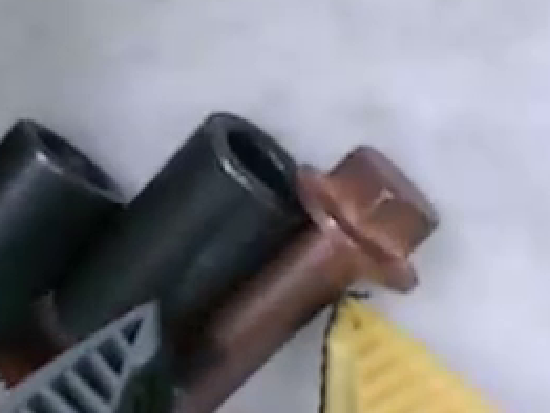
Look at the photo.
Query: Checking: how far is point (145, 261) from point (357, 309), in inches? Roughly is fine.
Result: 1
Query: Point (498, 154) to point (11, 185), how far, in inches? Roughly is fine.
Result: 3
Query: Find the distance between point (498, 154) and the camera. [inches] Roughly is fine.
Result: 5
